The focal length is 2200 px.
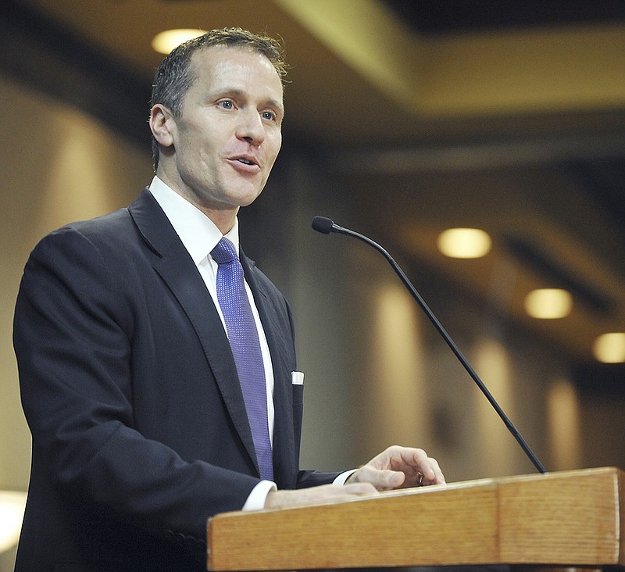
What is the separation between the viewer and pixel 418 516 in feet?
7.59

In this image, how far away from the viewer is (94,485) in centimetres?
299

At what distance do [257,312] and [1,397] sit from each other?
3464mm

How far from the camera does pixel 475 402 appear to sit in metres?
10.8

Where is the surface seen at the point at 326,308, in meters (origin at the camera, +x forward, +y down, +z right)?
(11.04, 0.11, 0.07)

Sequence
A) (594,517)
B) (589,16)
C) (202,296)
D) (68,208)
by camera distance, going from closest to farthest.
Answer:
(594,517) < (202,296) < (68,208) < (589,16)

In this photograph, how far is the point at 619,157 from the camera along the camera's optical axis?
420 inches

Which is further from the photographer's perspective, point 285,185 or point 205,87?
point 285,185

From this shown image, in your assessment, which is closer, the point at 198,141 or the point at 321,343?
the point at 198,141

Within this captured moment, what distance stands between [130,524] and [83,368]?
0.27 m

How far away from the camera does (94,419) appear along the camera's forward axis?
3.02 m

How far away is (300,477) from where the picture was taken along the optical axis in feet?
13.3

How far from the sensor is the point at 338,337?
11.0 m

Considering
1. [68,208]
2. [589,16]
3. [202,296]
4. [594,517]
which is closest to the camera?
[594,517]

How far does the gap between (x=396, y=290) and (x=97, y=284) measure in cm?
789

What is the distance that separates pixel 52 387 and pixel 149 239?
2.07ft

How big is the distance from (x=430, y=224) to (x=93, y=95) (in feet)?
9.35

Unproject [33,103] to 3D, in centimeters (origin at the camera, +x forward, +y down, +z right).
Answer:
(799, -66, -102)

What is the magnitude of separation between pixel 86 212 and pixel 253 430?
471 centimetres

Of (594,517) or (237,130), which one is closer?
(594,517)

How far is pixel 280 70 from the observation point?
4418mm

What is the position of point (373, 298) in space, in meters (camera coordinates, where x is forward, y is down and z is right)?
(11.14, 0.06, 0.31)

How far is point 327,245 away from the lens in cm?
1121
